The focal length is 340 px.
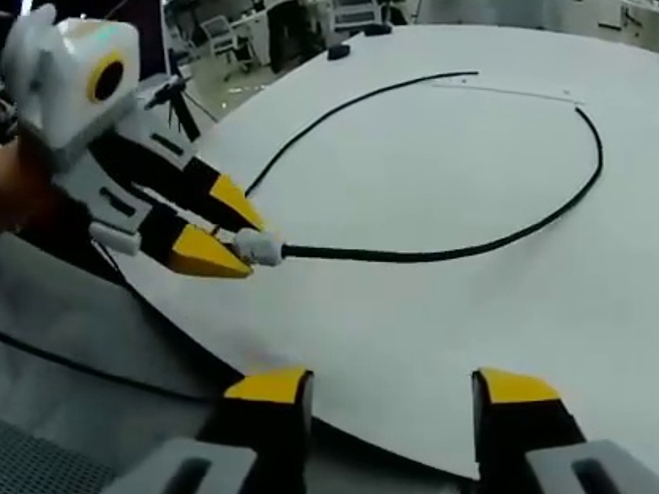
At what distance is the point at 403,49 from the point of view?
0.760 metres

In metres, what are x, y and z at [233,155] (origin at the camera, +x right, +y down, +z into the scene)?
(-0.174, -0.156, 0.557)

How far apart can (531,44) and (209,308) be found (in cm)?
92.8

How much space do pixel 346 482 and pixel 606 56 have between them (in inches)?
39.56

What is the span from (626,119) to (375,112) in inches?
16.91

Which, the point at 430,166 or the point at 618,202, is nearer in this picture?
the point at 618,202

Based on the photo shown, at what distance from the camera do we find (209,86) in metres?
4.631

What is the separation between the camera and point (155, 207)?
168 millimetres

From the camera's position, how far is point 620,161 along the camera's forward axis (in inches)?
11.45

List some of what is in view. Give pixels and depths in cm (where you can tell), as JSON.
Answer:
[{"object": "gland", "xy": [258, 248], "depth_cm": 18.6}, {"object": "cable", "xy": [527, 231]}]

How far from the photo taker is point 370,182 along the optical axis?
394 millimetres

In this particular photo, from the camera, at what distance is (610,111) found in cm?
36.6

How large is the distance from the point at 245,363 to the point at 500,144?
39.0 cm

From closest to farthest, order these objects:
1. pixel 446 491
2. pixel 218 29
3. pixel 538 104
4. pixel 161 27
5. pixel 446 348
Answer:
pixel 446 491
pixel 446 348
pixel 538 104
pixel 161 27
pixel 218 29

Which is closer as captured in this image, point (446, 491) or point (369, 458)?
point (446, 491)

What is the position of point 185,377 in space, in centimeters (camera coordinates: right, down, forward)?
(-13.8, 12.0, 27.3)

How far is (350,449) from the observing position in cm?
20.4

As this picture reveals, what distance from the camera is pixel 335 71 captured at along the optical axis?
29.13 inches
